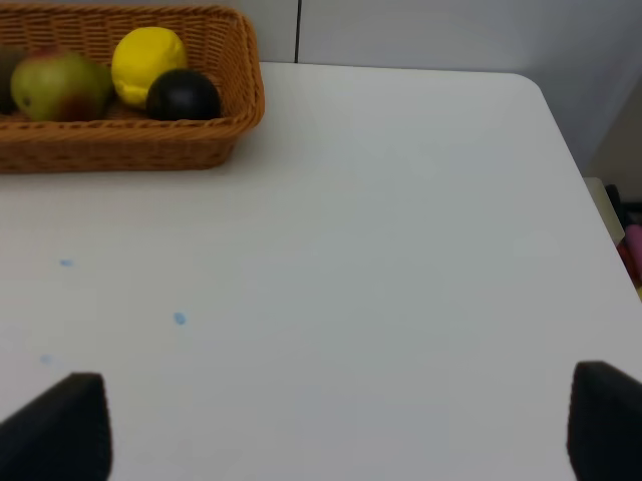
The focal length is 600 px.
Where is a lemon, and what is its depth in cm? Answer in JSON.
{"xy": [150, 50], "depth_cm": 53.6}
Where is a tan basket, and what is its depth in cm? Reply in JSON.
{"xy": [125, 140], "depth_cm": 47.8}
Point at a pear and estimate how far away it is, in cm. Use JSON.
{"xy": [58, 85], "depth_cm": 49.6}
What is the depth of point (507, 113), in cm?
65.3
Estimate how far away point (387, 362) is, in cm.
43.3
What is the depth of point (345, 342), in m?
0.442
